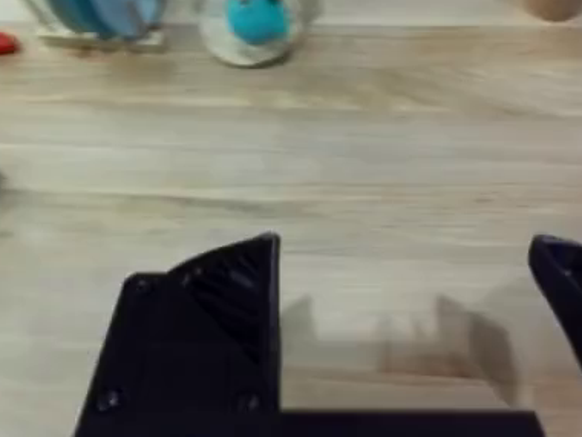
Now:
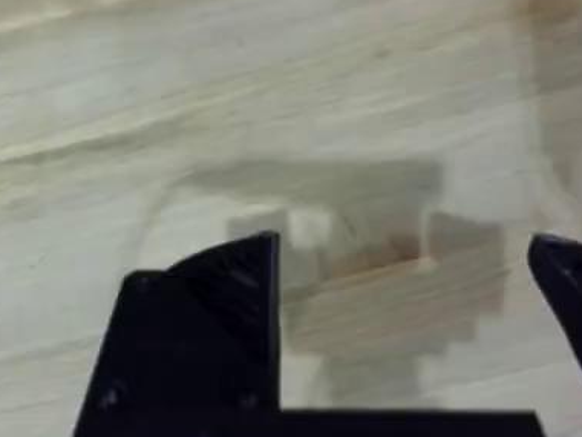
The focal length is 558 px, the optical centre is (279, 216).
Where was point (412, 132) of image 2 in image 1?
[495, 270]
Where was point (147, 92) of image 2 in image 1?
[287, 177]
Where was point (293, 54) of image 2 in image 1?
[411, 181]
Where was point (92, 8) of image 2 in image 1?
[266, 107]
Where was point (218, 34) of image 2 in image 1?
[355, 150]
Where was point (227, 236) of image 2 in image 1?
[315, 307]
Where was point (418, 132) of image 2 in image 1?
[501, 272]
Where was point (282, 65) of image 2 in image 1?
[400, 187]
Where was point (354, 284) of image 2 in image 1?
[412, 384]
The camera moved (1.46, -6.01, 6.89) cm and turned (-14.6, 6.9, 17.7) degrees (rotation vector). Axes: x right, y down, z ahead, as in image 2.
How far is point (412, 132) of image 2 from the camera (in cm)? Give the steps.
Match in image 1: (495, 270)
Lens distortion: small
Corrected for the turn = (495, 270) rotated by (14.6, -6.9, -17.7) degrees = (410, 72)
Disparity in y = 72 - 132 = -60 px
Pixels from centre = 72 - 216 = -144 px
Depth = (focal length × move down - pixels from centre × move ahead) / disparity = (558 × (-6.01) - (-144) × 6.89) / (-60) = (-3353.58 - (-992.16)) / (-60) = -2361.42 / (-60) = 39.4 cm
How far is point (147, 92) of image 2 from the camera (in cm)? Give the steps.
Match in image 1: (287, 177)
Lens distortion: small
Corrected for the turn = (287, 177) rotated by (14.6, -6.9, -17.7) degrees = (183, 40)
Disparity in y = 40 - 92 = -52 px
Pixels from centre = 40 - 216 = -176 px
Depth = (focal length × move down - pixels from centre × move ahead) / disparity = (558 × (-6.01) - (-176) × 6.89) / (-52) = (-3353.58 - (-1212.64)) / (-52) = -2140.94 / (-52) = 41.2 cm
